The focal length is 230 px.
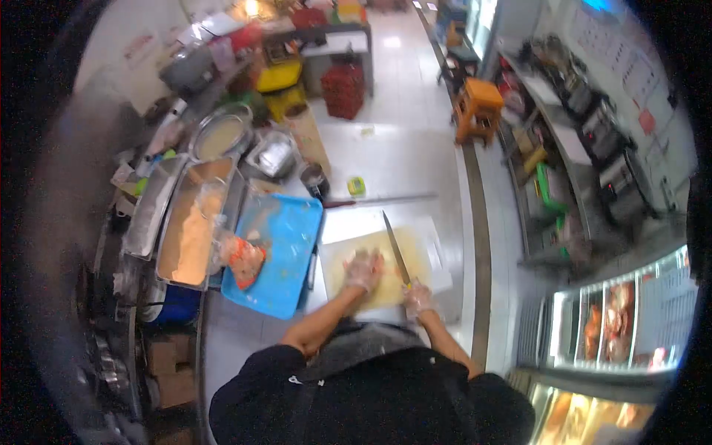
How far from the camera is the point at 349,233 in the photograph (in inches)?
29.57

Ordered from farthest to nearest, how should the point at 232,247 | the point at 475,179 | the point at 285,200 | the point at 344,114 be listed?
the point at 344,114, the point at 475,179, the point at 285,200, the point at 232,247

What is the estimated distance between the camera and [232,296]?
645 millimetres

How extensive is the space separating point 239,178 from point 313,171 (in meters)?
0.320

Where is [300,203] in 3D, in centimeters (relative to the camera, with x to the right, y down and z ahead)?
(-19.8, -8.3, 75.2)

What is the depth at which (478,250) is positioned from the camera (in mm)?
1497

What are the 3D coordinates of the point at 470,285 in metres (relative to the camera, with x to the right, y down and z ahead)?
(0.763, 0.394, 1.391)

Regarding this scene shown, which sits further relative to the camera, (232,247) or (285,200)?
(285,200)

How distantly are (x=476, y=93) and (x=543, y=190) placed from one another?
2.853 ft

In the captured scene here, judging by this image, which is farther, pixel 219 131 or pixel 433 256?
pixel 219 131

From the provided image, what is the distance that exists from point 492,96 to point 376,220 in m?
1.531

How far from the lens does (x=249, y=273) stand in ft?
2.189

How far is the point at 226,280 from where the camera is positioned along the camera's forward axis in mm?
660

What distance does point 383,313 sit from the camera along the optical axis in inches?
23.28

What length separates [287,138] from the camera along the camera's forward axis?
0.817 m

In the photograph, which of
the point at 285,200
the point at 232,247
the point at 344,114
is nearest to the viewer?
the point at 232,247

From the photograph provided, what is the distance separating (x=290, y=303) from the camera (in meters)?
0.636

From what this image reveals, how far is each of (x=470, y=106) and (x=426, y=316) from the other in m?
1.828

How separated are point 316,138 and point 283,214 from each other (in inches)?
10.99

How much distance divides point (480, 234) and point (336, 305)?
1.408 meters

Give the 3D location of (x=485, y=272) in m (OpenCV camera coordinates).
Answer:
(0.897, 0.321, 1.425)

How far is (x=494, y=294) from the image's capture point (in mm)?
1375
